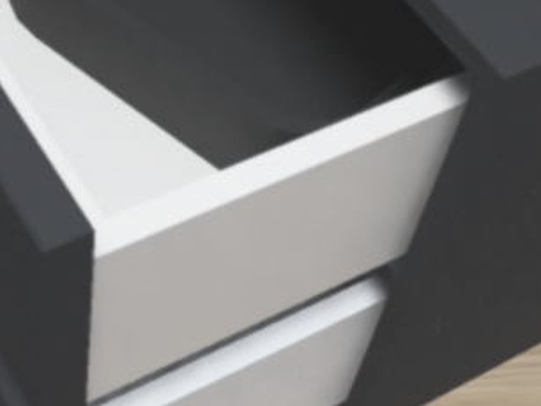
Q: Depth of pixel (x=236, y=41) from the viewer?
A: 0.39 metres
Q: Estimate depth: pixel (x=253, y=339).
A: 0.36 metres
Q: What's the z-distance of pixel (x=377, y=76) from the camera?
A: 0.39 metres
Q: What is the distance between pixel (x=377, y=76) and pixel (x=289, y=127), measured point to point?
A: 0.06 metres
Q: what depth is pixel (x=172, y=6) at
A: 0.39 metres
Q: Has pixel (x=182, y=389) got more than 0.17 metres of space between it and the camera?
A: yep
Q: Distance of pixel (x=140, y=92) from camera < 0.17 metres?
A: nope
